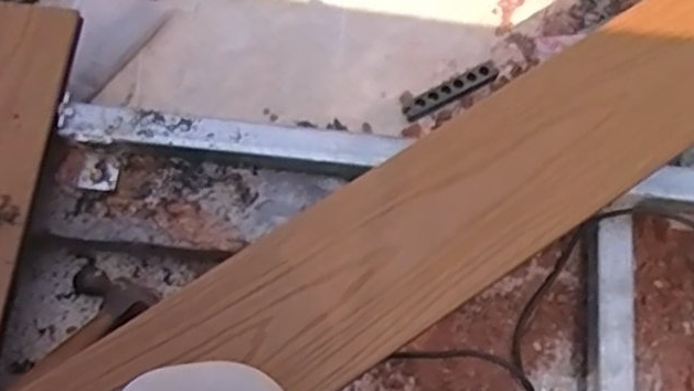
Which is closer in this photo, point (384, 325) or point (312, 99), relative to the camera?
point (384, 325)

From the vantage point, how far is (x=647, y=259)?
2.691ft

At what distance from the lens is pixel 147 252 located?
2.664ft

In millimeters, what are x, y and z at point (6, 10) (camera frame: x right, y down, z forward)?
(-392, -212, 812)

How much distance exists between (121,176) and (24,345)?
0.728 ft

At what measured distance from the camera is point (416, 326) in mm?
559

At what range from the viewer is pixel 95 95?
0.89m

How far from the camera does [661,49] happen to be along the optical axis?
25.09 inches

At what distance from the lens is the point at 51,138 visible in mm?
773

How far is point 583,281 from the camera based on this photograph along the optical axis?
2.686 ft

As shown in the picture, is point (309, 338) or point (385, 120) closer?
point (309, 338)

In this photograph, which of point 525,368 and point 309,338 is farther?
point 525,368

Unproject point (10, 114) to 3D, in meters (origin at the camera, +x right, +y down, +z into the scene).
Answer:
(-0.362, -0.087, 0.757)

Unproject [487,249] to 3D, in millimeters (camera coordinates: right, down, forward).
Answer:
(118, 45, 578)

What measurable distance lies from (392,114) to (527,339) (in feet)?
1.08

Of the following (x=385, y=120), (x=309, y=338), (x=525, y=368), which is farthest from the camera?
(x=385, y=120)

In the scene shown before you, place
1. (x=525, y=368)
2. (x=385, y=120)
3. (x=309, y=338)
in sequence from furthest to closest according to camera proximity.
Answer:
(x=385, y=120)
(x=525, y=368)
(x=309, y=338)

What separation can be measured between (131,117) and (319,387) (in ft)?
1.33

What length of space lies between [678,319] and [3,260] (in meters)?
0.75

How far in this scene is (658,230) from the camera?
810mm

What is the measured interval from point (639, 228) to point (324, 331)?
0.45 meters

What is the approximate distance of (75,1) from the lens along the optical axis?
0.92m

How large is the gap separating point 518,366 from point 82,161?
1.842ft
